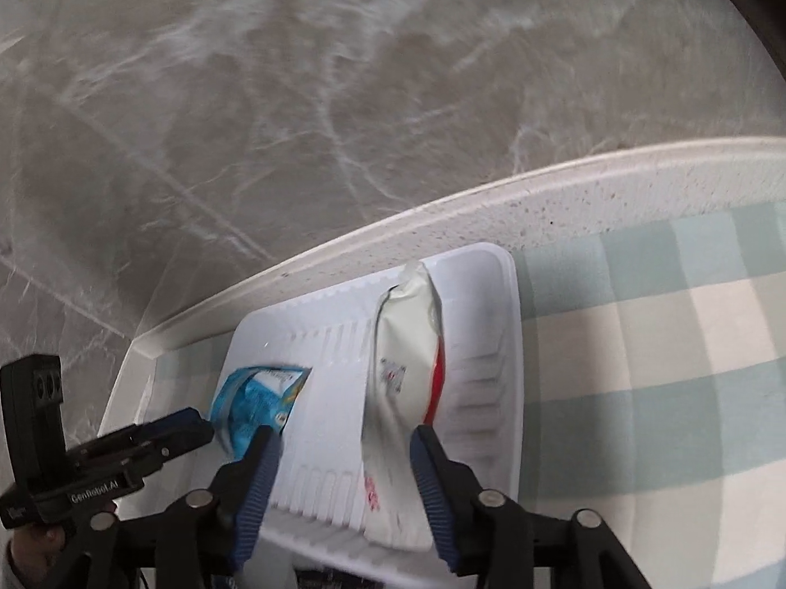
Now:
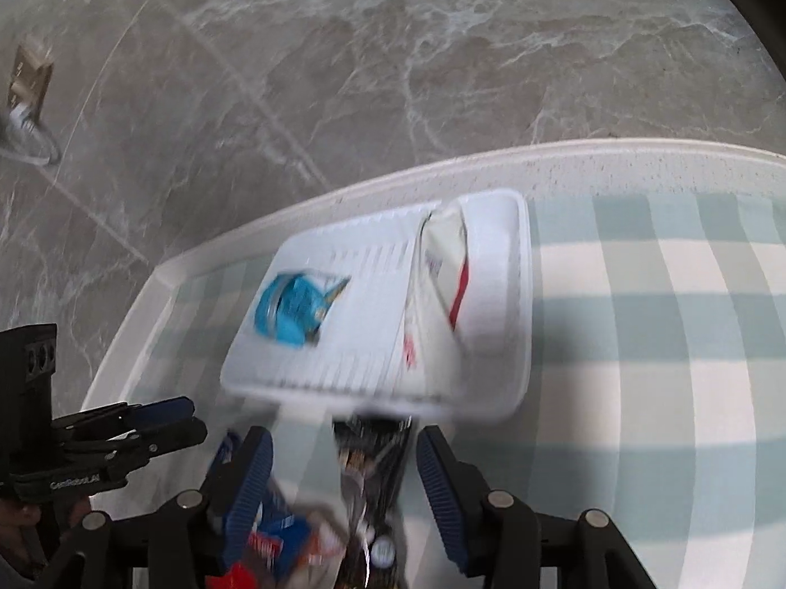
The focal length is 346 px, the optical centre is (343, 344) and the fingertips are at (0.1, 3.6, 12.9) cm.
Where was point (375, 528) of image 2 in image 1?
out of view
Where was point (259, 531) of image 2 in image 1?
out of view
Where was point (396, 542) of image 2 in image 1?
out of view
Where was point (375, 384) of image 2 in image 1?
[342, 513]
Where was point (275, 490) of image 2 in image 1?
out of view
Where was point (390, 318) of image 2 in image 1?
[355, 427]
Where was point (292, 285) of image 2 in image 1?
[244, 389]
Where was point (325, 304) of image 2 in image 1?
[286, 406]
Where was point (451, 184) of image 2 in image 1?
[413, 243]
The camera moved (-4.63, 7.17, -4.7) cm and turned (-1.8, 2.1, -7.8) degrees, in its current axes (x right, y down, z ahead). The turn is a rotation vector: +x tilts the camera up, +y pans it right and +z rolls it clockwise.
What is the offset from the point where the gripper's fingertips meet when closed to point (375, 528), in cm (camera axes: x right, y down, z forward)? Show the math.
Match in image 1: out of view, so can't triangulate
Depth ≈ 17.1 cm
Right of the camera ≈ 1.8 cm
Down from the camera ≈ 10.2 cm
From the fingertips = (right, down, depth) - fingertips = (1.8, 10.2, 17.1) - (0.1, 3.6, 12.9) = (1.7, 6.6, 4.2) cm
Between the fingers? no
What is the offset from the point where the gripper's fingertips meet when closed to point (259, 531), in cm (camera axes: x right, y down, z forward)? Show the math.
Match in image 1: out of view, so can't triangulate
Depth ≈ 19.8 cm
Right of the camera ≈ -5.5 cm
Down from the camera ≈ 12.3 cm
From the fingertips = (right, down, depth) - fingertips = (-5.5, 12.3, 19.8) - (0.1, 3.6, 12.9) = (-5.6, 8.7, 6.9) cm
Between the fingers? no
